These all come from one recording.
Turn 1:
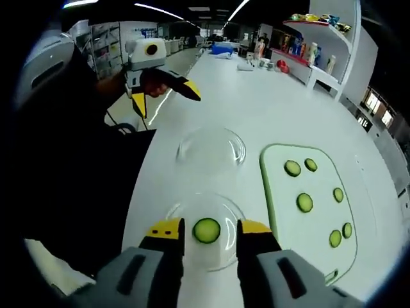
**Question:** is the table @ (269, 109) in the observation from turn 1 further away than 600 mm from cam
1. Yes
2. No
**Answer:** 2

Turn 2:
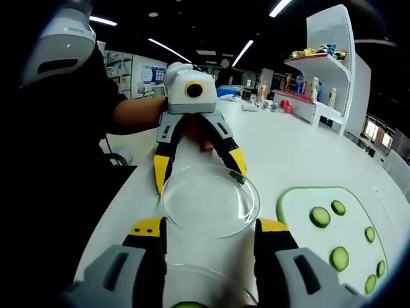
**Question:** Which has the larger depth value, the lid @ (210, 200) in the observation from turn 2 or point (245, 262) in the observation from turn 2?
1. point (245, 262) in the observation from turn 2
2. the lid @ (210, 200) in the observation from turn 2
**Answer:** 2

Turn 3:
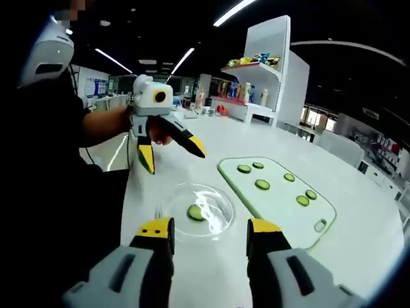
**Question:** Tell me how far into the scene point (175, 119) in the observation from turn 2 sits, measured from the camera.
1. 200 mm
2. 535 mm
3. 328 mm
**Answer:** 1

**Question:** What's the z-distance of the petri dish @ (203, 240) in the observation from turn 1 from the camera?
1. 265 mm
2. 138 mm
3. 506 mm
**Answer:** 2

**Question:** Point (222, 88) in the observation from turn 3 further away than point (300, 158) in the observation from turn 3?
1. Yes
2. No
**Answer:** 1

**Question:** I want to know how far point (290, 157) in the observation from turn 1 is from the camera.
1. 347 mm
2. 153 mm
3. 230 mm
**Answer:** 3

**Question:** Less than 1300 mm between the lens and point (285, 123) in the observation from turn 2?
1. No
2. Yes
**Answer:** 2

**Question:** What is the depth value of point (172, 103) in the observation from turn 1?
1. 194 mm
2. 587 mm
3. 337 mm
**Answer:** 3

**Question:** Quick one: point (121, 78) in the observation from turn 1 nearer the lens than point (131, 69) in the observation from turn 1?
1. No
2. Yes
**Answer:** 1

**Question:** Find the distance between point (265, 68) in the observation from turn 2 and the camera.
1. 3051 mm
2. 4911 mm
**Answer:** 2

